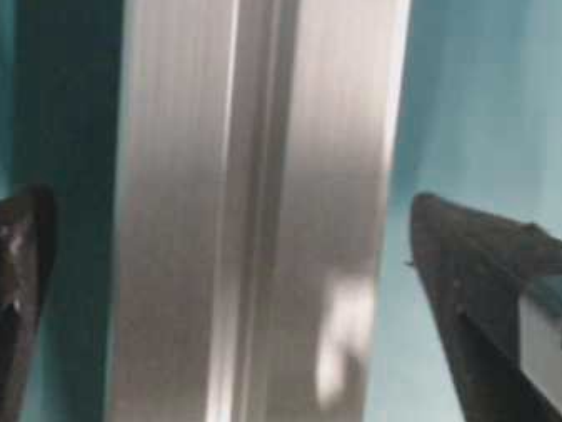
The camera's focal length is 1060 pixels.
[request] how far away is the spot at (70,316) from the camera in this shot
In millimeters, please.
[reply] 174mm
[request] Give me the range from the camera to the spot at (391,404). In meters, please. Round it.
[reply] 0.18m
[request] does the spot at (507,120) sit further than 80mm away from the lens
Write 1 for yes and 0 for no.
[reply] 1
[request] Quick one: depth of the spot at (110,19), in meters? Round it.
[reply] 0.16m
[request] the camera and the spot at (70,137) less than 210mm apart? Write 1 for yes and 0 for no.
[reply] 1
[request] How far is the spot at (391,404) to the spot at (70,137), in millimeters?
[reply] 69mm
